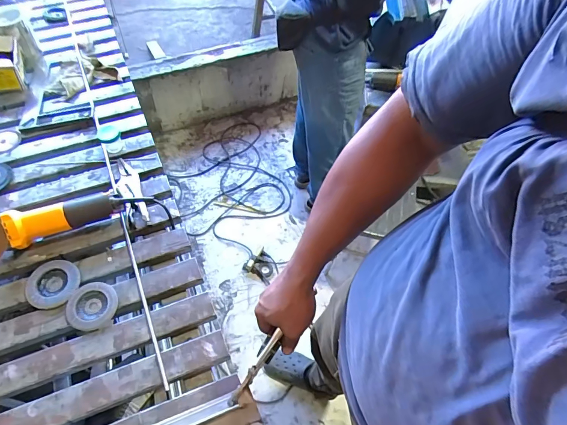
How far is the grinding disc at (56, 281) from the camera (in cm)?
63.5
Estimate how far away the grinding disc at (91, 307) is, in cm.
61.4
